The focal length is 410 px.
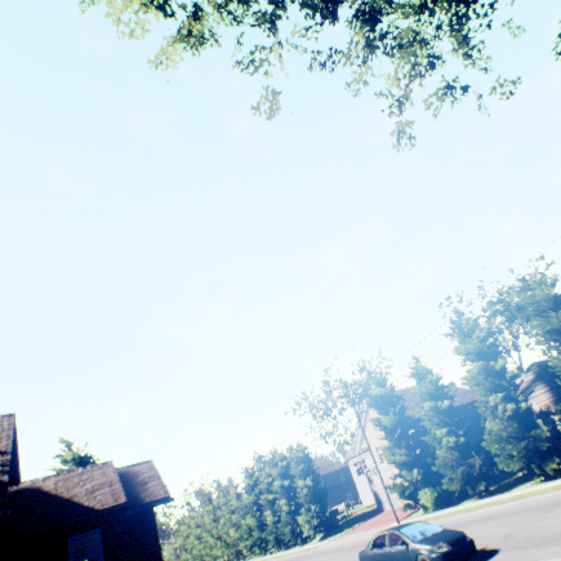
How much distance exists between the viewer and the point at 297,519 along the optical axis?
48.8 m

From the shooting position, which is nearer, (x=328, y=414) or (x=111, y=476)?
(x=111, y=476)

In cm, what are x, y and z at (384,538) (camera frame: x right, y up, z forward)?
(395, -966, 1451)

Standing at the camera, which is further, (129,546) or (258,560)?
(258,560)

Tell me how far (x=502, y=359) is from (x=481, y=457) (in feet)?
23.3

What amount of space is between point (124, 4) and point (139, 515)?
57.2 ft

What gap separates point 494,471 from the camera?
25.4 meters

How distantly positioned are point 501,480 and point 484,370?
1098cm

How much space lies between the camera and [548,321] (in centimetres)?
2204

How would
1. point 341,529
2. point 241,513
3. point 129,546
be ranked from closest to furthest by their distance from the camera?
1. point 129,546
2. point 341,529
3. point 241,513

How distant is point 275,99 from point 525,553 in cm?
1580

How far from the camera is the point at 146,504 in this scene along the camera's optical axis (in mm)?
16416

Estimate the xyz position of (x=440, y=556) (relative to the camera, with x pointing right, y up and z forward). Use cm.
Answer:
(514, -883, 1217)

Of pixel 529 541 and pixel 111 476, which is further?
pixel 111 476

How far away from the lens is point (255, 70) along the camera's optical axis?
12.3 m

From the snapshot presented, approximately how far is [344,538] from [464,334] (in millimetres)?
22269

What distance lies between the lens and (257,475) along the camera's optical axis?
61.5 metres

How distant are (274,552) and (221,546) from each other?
14771 mm

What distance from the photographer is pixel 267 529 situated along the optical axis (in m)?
53.3

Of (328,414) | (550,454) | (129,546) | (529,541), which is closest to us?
(529,541)

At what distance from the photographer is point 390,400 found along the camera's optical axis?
112 ft

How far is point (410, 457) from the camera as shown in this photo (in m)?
31.5

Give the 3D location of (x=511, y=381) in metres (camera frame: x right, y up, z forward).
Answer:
(14.69, -6.41, 24.26)
